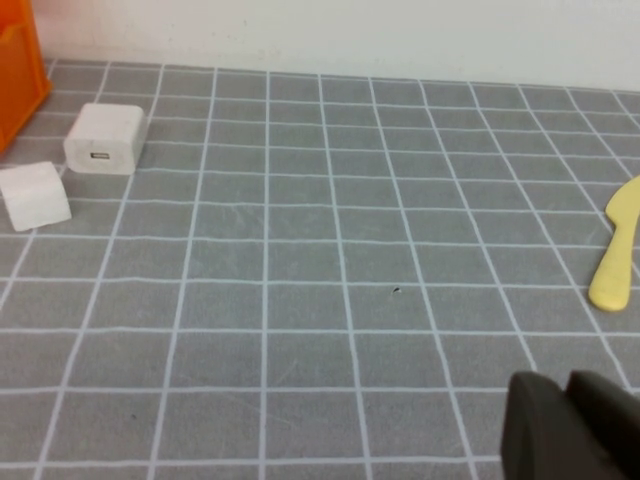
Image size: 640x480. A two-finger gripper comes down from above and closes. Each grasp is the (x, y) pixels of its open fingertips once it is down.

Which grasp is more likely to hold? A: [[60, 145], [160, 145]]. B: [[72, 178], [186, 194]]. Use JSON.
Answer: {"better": "A", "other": "misses"}

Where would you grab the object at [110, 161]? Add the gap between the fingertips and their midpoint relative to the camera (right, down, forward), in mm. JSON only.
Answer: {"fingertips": [[52, 143], [167, 149]], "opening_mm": 83, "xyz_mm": [-156, -81, 460]}

